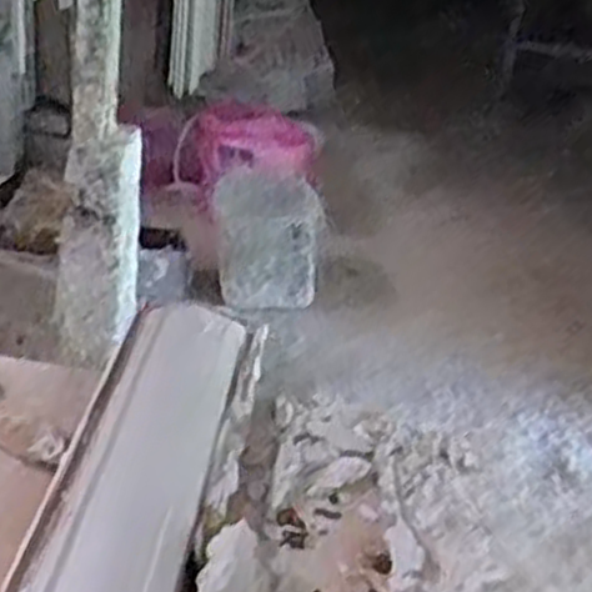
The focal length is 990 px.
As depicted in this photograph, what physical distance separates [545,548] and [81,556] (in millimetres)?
1535

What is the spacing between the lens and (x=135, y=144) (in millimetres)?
2114

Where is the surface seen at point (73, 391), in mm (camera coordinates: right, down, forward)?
(-209, 90, 925)

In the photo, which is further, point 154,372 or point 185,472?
point 154,372

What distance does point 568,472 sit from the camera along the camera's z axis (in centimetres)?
232.7

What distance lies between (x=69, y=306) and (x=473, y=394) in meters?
0.989

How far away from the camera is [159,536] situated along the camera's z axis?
0.711 meters

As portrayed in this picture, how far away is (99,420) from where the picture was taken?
2.680 feet

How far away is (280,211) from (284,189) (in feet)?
1.104

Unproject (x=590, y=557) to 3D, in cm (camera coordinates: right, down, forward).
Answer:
(58.4, 51.9, 206.7)

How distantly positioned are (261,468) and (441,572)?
16.8 cm

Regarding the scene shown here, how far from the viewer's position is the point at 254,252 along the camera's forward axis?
262.6 centimetres

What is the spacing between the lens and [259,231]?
262.0 centimetres

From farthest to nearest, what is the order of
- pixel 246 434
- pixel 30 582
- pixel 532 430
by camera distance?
pixel 532 430 > pixel 246 434 > pixel 30 582

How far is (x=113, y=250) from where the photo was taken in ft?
7.017

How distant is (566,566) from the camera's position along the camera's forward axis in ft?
6.630

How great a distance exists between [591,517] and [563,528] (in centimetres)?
8.5

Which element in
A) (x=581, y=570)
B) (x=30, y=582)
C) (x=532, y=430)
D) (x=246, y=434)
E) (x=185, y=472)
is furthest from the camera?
(x=532, y=430)

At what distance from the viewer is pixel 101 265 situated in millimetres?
2124

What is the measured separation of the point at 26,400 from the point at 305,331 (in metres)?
1.817

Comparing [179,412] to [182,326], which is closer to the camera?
[179,412]

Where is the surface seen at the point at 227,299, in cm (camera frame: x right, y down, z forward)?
(-18.9, 0.8, 273.5)

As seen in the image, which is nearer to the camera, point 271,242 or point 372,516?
point 372,516
